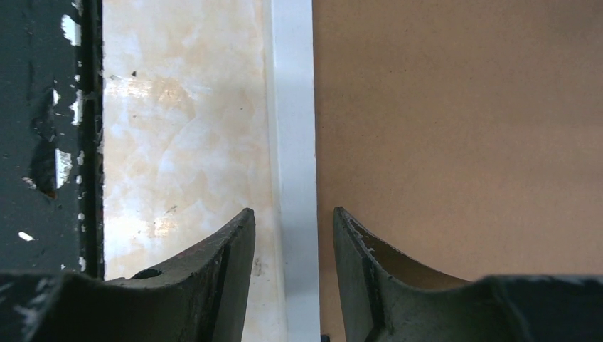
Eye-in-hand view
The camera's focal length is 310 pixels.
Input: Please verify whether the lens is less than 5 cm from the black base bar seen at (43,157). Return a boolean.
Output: false
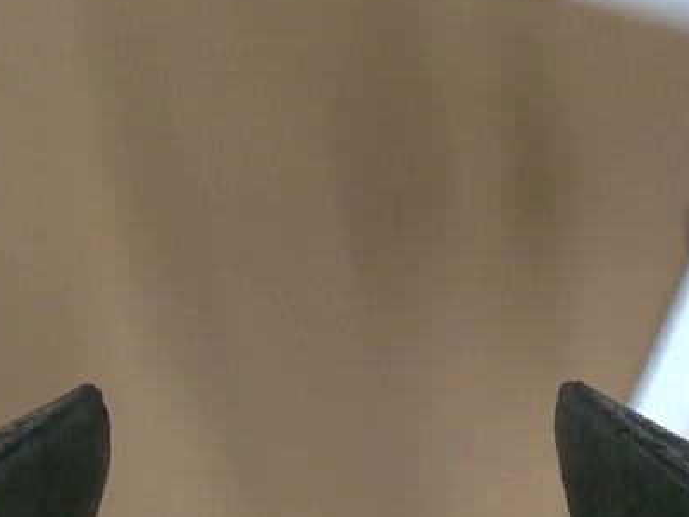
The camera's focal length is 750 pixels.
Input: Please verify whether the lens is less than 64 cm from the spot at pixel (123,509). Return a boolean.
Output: true
